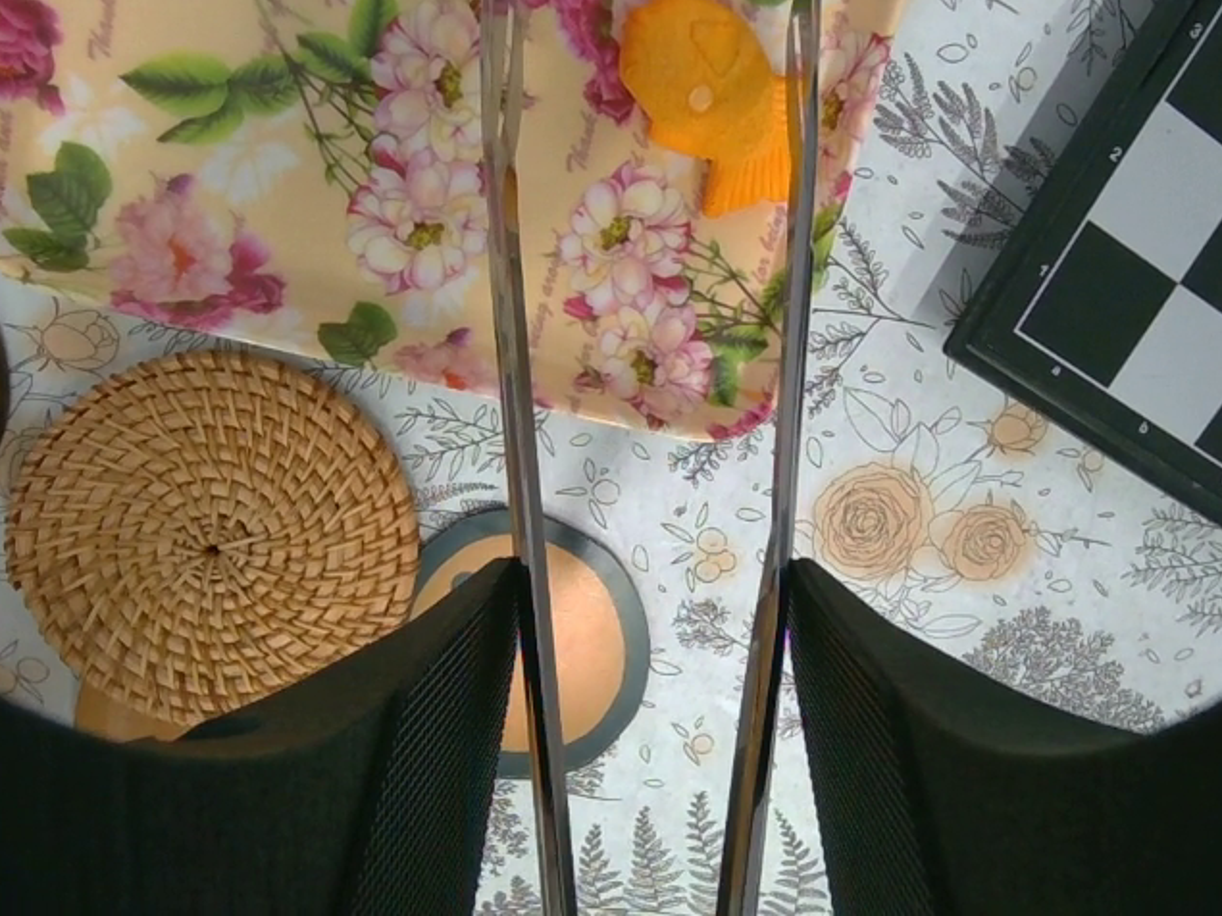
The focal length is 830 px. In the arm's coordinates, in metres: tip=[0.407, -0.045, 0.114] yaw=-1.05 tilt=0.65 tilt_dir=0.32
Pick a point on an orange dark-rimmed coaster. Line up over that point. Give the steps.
Orange dark-rimmed coaster: at (599, 618)
Spot straight below the gripper: (609, 446)
Gap right in the image ~ -0.004 m
Gap up in the image ~ -0.055 m
Image right, in the arm's axes = (cos(yaw), sin(yaw)) = (cos(-1.05), sin(-1.05)) = (0.498, -0.867)
Image up, in the arm's axes = (-sin(yaw), cos(yaw)) = (0.867, 0.498)
Move = gap right * image right + gap up * image up = -0.004 * (0.498, -0.867) + (-0.055) * (0.867, 0.498) = (-0.050, -0.024) m
Target = tip + move = (0.407, -0.045) + (-0.050, -0.024) = (0.357, -0.069) m
Length of the move = sqrt((-0.050)**2 + (-0.024)**2) = 0.055 m
Lined up to begin with (within 0.02 m)? 0.055 >= 0.02, so no
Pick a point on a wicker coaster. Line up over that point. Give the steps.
Wicker coaster: at (212, 539)
Spot straight below the gripper: (609, 446)
Gap right in the image ~ -0.111 m
Gap up in the image ~ -0.022 m
Image right, in the arm's axes = (cos(yaw), sin(yaw)) = (cos(-1.05), sin(-1.05)) = (0.498, -0.867)
Image up, in the arm's axes = (-sin(yaw), cos(yaw)) = (0.867, 0.498)
Move = gap right * image right + gap up * image up = -0.111 * (0.498, -0.867) + (-0.022) * (0.867, 0.498) = (-0.074, 0.085) m
Target = tip + move = (0.407, -0.045) + (-0.074, 0.085) = (0.333, 0.040) m
Length of the move = sqrt((-0.074)**2 + 0.085**2) = 0.113 m
Lined up to begin with (within 0.02 m)? 0.113 >= 0.02, so no
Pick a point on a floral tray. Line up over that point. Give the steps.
Floral tray: at (212, 145)
Spot straight below the gripper: (609, 446)
Gap right in the image ~ -0.101 m
Gap up in the image ~ 0.082 m
Image right, in the arm's axes = (cos(yaw), sin(yaw)) = (cos(-1.05), sin(-1.05)) = (0.498, -0.867)
Image up, in the arm's axes = (-sin(yaw), cos(yaw)) = (0.867, 0.498)
Move = gap right * image right + gap up * image up = -0.101 * (0.498, -0.867) + 0.082 * (0.867, 0.498) = (0.021, 0.128) m
Target = tip + move = (0.407, -0.045) + (0.021, 0.128) = (0.428, 0.083) m
Length of the move = sqrt(0.021**2 + 0.128**2) = 0.130 m
Lined up to begin with (within 0.02 m)? 0.130 >= 0.02, so no
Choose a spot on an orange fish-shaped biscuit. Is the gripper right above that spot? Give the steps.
Orange fish-shaped biscuit: at (695, 70)
Spot straight below the gripper: (609, 446)
Gap right in the image ~ 0.022 m
Gap up in the image ~ 0.100 m
Image right, in the arm's axes = (cos(yaw), sin(yaw)) = (cos(-1.05), sin(-1.05)) = (0.498, -0.867)
Image up, in the arm's axes = (-sin(yaw), cos(yaw)) = (0.867, 0.498)
Move = gap right * image right + gap up * image up = 0.022 * (0.498, -0.867) + 0.100 * (0.867, 0.498) = (0.098, 0.031) m
Target = tip + move = (0.407, -0.045) + (0.098, 0.031) = (0.505, -0.014) m
Length of the move = sqrt(0.098**2 + 0.031**2) = 0.103 m
Lined up (within 0.02 m)? 0.103 >= 0.02, so no
